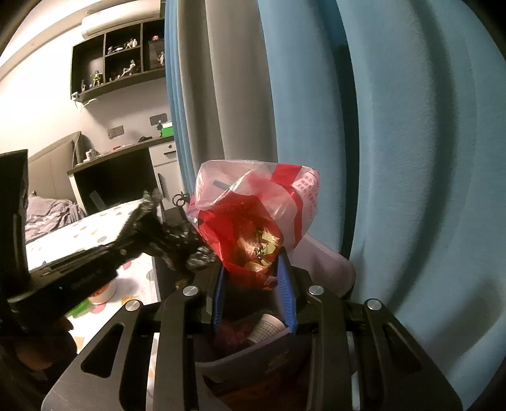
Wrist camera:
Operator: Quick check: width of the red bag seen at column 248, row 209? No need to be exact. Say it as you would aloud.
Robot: Seventy-four millimetres.
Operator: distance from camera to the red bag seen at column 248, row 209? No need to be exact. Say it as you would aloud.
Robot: One hundred twelve millimetres.
